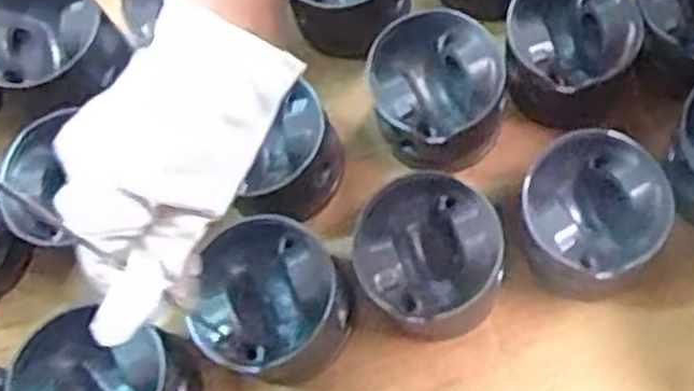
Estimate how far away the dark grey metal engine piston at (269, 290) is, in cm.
52.9
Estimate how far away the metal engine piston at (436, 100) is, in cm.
58.1
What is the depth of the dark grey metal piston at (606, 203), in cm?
54.9
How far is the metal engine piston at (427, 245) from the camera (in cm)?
53.7
